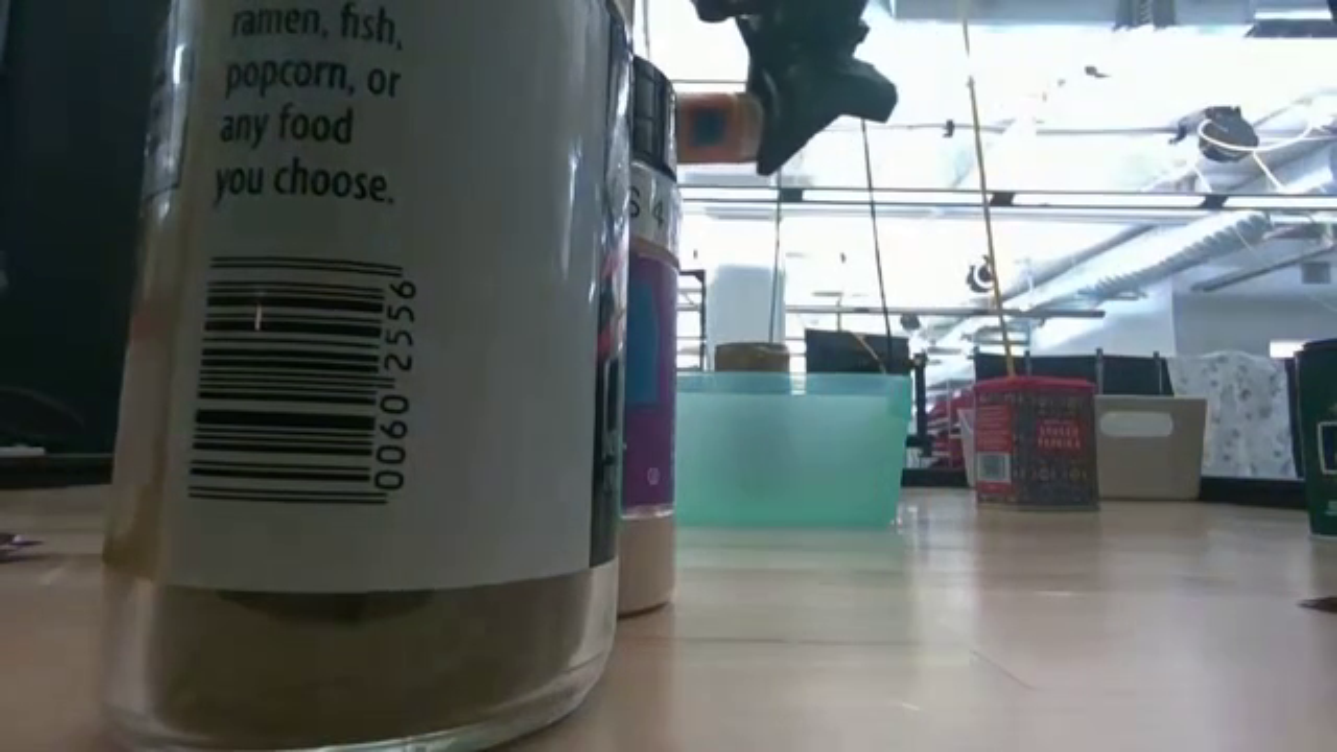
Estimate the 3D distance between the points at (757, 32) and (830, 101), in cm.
12.3
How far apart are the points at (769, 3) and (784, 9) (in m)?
0.021
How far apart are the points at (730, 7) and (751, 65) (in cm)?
10.5
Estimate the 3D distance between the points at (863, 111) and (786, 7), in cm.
7.8
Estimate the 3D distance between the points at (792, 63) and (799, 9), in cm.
4.2
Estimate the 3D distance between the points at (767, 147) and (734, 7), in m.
0.102
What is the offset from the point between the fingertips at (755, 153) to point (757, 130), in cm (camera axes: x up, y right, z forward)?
1.9, 0.2, 0.7
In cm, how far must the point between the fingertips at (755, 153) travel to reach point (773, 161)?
2.6
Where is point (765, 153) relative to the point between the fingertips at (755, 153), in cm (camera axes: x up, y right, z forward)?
-0.9, 0.3, -2.8
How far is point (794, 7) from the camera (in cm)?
39.0
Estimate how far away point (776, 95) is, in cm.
40.4
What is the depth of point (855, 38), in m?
0.414
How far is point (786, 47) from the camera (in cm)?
46.2
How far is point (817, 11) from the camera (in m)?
0.396
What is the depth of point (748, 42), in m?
0.456
